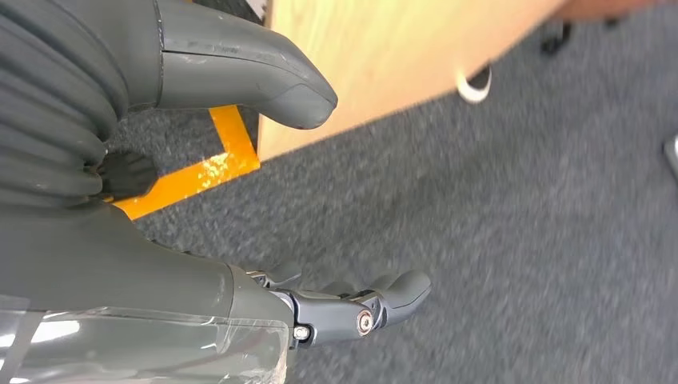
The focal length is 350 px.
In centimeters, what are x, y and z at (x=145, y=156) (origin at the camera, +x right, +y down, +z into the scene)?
(-39.1, -8.1, 69.3)

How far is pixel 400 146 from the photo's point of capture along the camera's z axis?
0.829m

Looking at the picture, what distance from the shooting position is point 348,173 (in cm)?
79.1

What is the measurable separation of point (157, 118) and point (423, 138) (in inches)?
23.73

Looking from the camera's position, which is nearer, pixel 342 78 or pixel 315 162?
pixel 342 78

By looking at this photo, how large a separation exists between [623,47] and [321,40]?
3.709 ft

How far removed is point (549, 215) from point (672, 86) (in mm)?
641

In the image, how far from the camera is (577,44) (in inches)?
39.39

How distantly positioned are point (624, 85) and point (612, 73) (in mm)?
51

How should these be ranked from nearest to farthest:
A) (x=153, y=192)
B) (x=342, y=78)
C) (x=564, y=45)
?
(x=342, y=78) < (x=153, y=192) < (x=564, y=45)

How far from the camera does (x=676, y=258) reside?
933mm

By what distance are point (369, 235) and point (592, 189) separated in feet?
2.105

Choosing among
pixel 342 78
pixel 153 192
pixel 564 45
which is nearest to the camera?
pixel 342 78

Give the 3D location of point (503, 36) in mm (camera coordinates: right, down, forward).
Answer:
(314, -304, 647)

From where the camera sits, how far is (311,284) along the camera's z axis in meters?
0.732

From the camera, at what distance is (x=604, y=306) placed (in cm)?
85.8

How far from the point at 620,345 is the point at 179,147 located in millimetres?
1144

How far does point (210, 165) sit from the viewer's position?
73.3cm

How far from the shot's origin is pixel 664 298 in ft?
2.953

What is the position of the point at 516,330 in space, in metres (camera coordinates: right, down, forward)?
(0.417, 0.313, 0.799)

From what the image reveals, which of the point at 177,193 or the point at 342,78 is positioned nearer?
the point at 342,78

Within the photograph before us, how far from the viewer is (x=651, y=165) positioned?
3.202 feet
